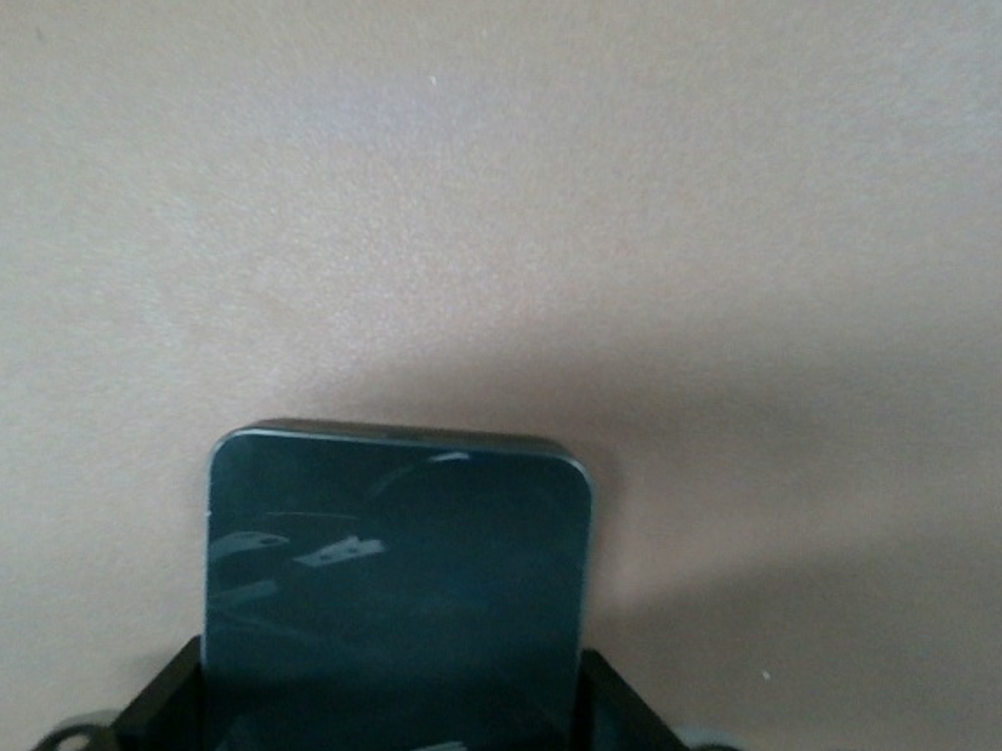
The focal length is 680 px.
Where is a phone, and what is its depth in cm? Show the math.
Pixel: (396, 607)
Opposite edges: (205, 621), (578, 636)
Span in pixels = √((578 - 205)² + (636 - 621)²) = 373 px
True span ≈ 7.1 cm
Depth = focal length · true span / span in pixels = 680 · 7.1 / 373 = 12.9 cm
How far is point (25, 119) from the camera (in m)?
0.141
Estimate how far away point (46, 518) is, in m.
0.148
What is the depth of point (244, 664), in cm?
12.9
